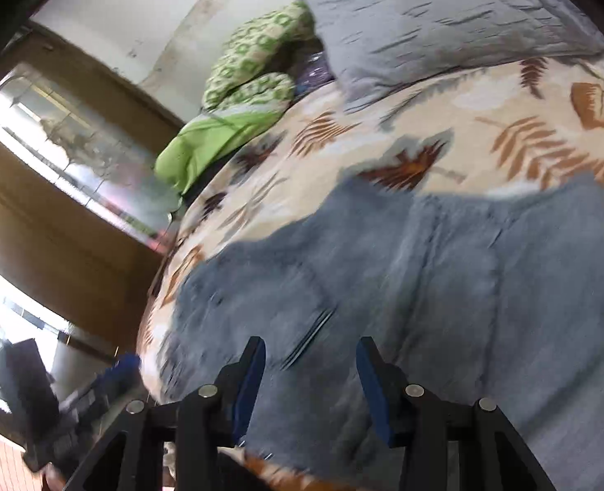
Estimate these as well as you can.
From where the picture was taken, the spot at (288, 478) is about 14.1 cm away.
From where the picture was taken, the green patterned pillow at (254, 80) is about 53.0 cm away.
From where the picture was taken, the jeans at (448, 294) is about 13.1 cm away.
From where the picture was taken, the spot at (374, 213) is about 20.2 cm away.
